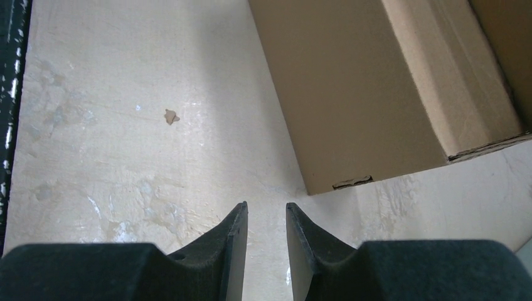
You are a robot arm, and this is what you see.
How far does the box at (398, 108) lie from the point of view of this shot? Give it in cm.
14.9 cm
Checking alignment with the brown cardboard at (505, 15): does the arm go left or right?
Right
Do I correct left or right to get aligned with the box at (398, 108)?
Right
What is the forward (approach-axis) distance from the jaw tips to the brown cardboard at (505, 15)? Give it in cm.
6.8 cm
